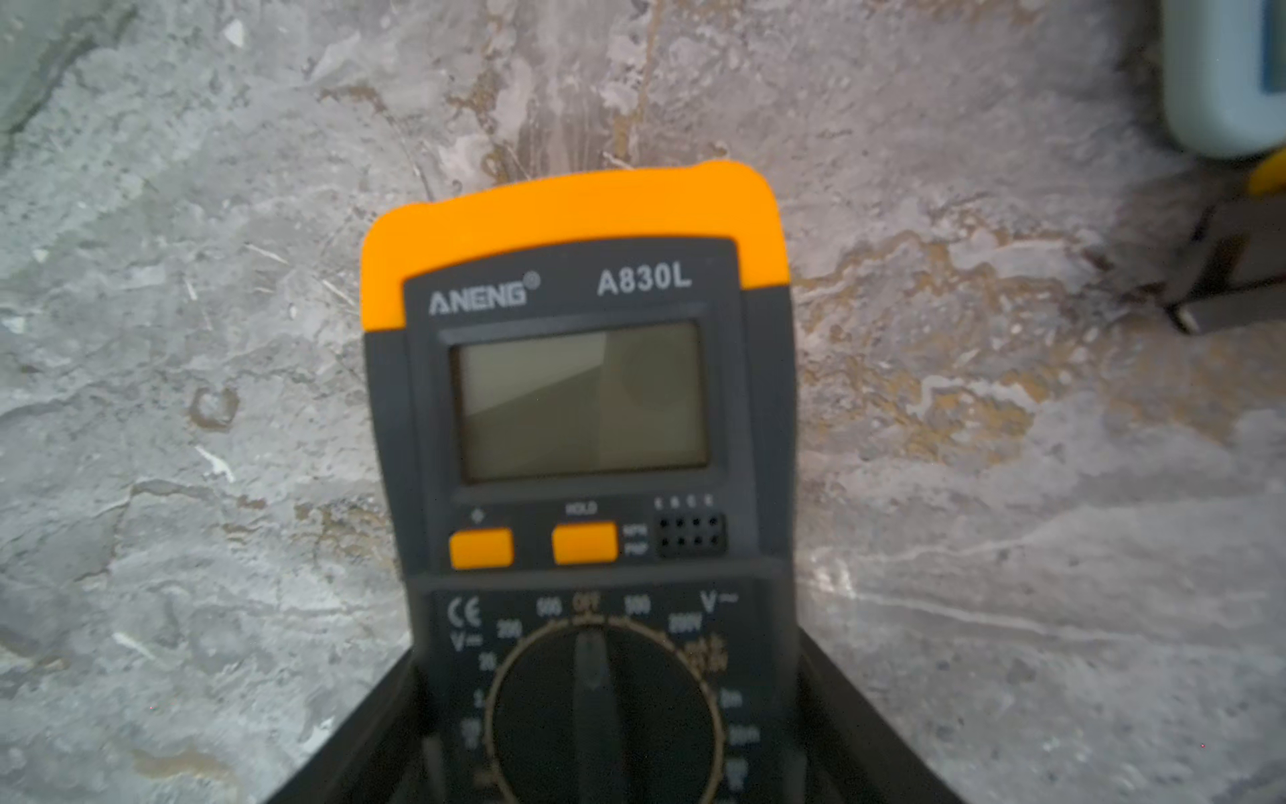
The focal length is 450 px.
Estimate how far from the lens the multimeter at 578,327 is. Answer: ~71 mm
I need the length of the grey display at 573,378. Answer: ~40 mm
